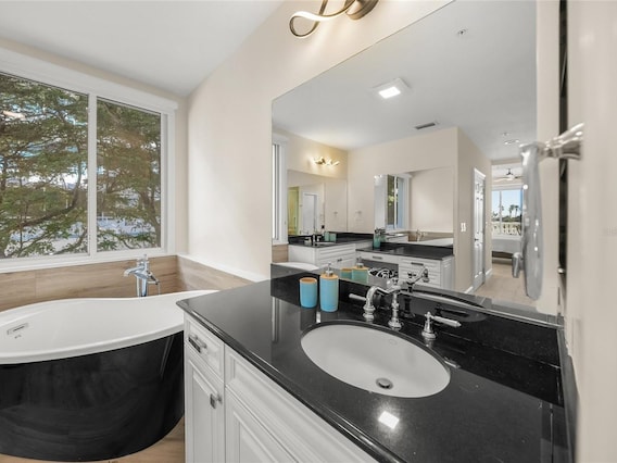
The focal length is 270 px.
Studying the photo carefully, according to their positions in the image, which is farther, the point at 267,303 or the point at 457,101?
the point at 267,303

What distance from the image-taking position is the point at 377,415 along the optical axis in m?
0.58

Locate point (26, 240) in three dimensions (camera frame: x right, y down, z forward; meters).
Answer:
(-2.22, 0.07, 2.03)

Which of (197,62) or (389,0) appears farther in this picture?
(197,62)

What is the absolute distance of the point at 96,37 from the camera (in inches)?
72.5

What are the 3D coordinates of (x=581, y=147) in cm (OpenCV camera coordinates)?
(24, -8, 26)

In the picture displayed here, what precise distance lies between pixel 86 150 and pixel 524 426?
3.09 m

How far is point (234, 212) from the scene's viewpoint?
2.02 m

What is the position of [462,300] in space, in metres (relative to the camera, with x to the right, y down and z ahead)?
(0.52, 0.24, 0.97)

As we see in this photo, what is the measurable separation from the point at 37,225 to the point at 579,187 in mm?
3028

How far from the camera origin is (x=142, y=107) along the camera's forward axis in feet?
8.31

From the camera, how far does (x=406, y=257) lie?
1.15 m

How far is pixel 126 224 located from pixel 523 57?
295 cm

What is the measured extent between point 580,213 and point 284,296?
4.06 ft

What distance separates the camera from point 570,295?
1.17 feet

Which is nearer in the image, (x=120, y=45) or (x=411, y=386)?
(x=411, y=386)

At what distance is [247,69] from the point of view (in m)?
1.88

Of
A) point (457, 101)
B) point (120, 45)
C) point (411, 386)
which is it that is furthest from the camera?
point (120, 45)

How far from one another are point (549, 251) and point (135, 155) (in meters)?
3.05

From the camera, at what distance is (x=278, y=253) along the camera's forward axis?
166 cm

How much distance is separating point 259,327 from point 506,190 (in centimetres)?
93

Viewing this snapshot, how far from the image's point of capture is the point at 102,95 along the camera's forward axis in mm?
2295

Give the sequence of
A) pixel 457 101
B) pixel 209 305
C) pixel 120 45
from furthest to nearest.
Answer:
pixel 120 45
pixel 209 305
pixel 457 101
